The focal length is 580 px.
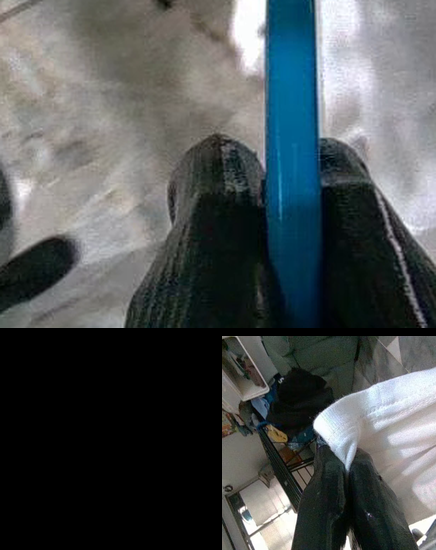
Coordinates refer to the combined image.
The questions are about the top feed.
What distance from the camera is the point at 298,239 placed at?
0.07m

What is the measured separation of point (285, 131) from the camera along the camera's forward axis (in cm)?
6.9

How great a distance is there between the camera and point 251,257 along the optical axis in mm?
63

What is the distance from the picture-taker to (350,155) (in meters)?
0.08

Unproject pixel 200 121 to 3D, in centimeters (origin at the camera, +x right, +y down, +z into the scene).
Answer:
(-2.8, -6.7, 90.7)

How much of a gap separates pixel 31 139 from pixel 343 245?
2.978 feet

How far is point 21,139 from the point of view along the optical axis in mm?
918

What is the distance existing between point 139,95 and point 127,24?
0.14 meters

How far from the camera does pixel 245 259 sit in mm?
62

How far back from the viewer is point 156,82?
937 mm

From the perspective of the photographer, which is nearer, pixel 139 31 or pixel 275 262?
pixel 275 262

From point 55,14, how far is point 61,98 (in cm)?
16.9

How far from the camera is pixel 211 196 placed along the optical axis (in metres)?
0.07

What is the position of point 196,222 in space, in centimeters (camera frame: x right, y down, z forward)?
(-0.3, 0.7, 6.8)

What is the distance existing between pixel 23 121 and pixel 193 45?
0.991 ft

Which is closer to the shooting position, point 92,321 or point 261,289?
point 261,289

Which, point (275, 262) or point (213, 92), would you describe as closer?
point (275, 262)
